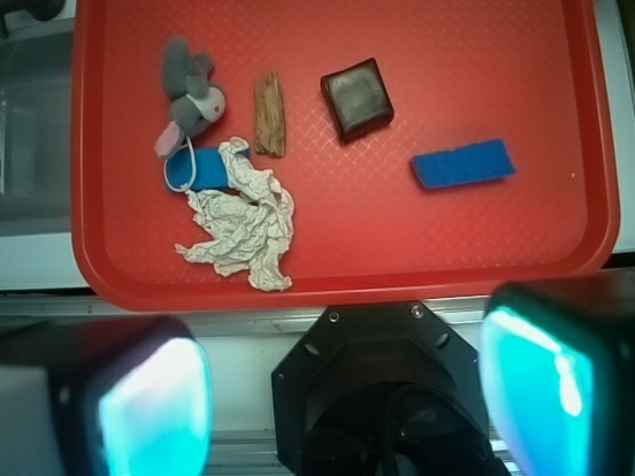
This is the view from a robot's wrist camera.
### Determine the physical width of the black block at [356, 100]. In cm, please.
4.5

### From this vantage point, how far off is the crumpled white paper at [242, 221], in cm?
28.7

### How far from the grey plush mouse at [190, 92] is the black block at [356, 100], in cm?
12.2

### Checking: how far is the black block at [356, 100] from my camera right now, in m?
0.283

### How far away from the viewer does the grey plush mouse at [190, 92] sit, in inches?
10.8

